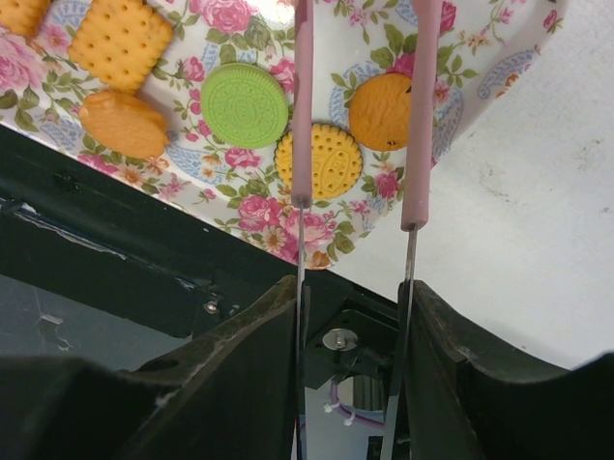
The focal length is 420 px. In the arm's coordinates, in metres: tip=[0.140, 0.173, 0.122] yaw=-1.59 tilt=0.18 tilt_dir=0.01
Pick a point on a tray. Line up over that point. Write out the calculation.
Tray: pixel (20, 84)
Spot straight below the gripper: (355, 142)
Error right in the image ≈ -0.172 m
Error up in the image ≈ 0.031 m
Image right, in the arm's axes = (cos(yaw), sin(yaw)) = (cos(-1.59), sin(-1.59)) = (-0.019, -1.000)
Image up, in the arm's axes = (-sin(yaw), cos(yaw)) = (1.000, -0.019)
Move = error right × image right + error up × image up = -0.172 × (-0.019, -1.000) + 0.031 × (1.000, -0.019) = (0.034, 0.171) m
New position = tip + move = (0.140, 0.173) + (0.034, 0.171) = (0.174, 0.344) m
Length of the move = √(0.034² + 0.171²) = 0.174 m
Lined up already (within 0.02 m)? 0.174 ≥ 0.02, so no
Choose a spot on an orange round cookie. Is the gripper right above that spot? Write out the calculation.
Orange round cookie: pixel (379, 103)
Spot straight below the gripper: (355, 142)
Error right in the image ≈ 0.013 m
Error up in the image ≈ 0.023 m
Image right, in the arm's axes = (cos(yaw), sin(yaw)) = (cos(-1.59), sin(-1.59)) = (-0.019, -1.000)
Image up, in the arm's axes = (-sin(yaw), cos(yaw)) = (1.000, -0.019)
Move = error right × image right + error up × image up = 0.013 × (-0.019, -1.000) + 0.023 × (1.000, -0.019) = (0.023, -0.013) m
New position = tip + move = (0.140, 0.173) + (0.023, -0.013) = (0.163, 0.160) m
Length of the move = √(0.023² + (-0.013)²) = 0.026 m
Lined up (within 0.02 m)? 0.026 ≥ 0.02, so no
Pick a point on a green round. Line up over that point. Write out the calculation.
Green round: pixel (245, 111)
Spot straight below the gripper: (355, 142)
Error right in the image ≈ -0.055 m
Error up in the image ≈ 0.020 m
Image right, in the arm's axes = (cos(yaw), sin(yaw)) = (cos(-1.59), sin(-1.59)) = (-0.019, -1.000)
Image up, in the arm's axes = (-sin(yaw), cos(yaw)) = (1.000, -0.019)
Move = error right × image right + error up × image up = -0.055 × (-0.019, -1.000) + 0.020 × (1.000, -0.019) = (0.021, 0.055) m
New position = tip + move = (0.140, 0.173) + (0.021, 0.055) = (0.161, 0.228) m
Length of the move = √(0.021² + 0.055²) = 0.059 m
Lined up already (within 0.02 m)? 0.059 ≥ 0.02, so no
